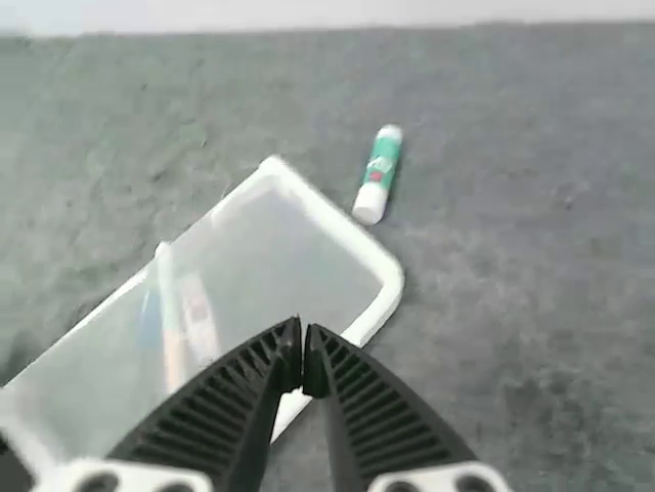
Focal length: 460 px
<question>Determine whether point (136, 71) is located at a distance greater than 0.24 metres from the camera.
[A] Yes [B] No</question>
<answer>A</answer>
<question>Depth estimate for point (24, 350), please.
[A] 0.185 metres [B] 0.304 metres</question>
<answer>B</answer>
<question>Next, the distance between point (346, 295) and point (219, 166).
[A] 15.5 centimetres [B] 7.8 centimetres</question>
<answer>A</answer>
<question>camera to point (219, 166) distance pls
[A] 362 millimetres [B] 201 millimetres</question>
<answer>A</answer>
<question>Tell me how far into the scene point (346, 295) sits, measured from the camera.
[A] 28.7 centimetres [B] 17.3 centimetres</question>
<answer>A</answer>
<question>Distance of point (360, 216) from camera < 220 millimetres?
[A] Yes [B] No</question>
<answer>B</answer>
